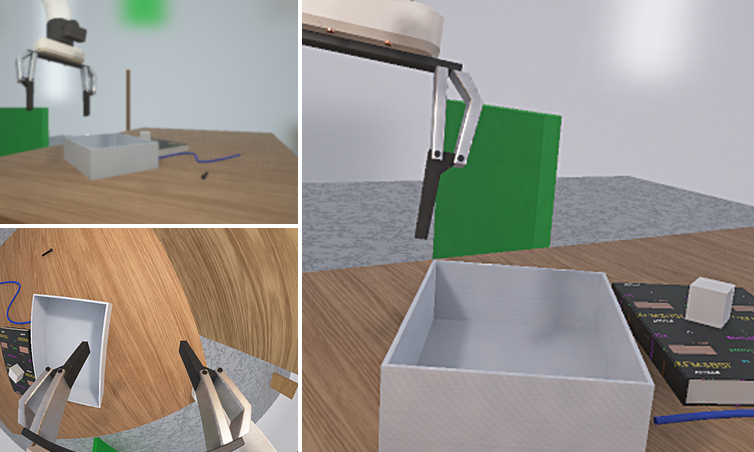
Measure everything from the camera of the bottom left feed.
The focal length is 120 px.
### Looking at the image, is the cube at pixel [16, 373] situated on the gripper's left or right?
left

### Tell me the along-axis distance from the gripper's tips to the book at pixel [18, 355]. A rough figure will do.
5 cm

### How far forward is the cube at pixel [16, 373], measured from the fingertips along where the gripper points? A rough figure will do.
1 cm

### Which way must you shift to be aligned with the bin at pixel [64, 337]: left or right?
left

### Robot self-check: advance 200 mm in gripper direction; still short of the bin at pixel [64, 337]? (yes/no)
no

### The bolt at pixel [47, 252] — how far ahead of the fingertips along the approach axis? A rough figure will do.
14 cm

